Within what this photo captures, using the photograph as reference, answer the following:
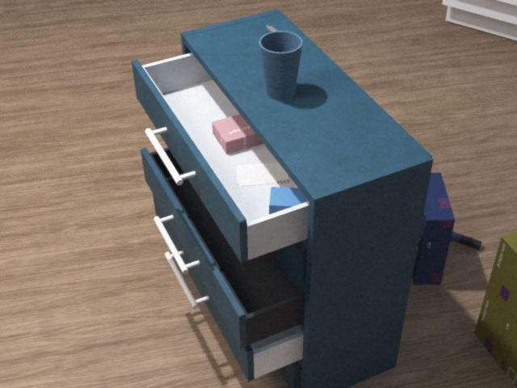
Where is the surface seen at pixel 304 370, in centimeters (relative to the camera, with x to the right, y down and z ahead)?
(8.4, 32.0, 136.6)

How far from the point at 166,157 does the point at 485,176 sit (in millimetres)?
1003

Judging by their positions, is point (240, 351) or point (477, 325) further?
point (477, 325)

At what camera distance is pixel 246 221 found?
42.53 inches

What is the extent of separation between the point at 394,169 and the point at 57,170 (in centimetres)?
111.7

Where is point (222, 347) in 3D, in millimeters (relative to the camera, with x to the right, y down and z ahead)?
(-74, 315, 1542)

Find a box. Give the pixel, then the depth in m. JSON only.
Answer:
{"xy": [234, 134], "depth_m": 1.320}

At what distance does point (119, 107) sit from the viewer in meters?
2.180

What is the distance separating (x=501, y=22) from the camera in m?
2.407

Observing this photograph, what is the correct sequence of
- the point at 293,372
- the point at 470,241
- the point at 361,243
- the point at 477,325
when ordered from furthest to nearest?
the point at 470,241 > the point at 477,325 > the point at 293,372 > the point at 361,243

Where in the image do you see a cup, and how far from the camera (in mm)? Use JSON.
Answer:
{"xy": [280, 63], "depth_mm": 1212}

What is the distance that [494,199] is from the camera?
1866mm

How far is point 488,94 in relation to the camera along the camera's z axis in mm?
2203

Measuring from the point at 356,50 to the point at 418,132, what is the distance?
45.4 cm

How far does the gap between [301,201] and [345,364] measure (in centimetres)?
40.4

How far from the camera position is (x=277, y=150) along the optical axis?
1.168 m

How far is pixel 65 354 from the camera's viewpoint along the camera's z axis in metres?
1.536

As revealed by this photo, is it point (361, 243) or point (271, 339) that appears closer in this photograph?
point (361, 243)

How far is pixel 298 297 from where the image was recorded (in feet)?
4.133
